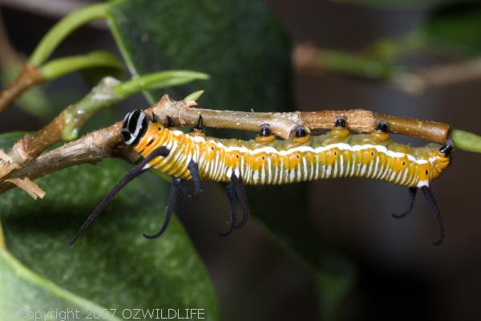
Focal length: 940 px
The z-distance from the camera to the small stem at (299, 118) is 147 mm.
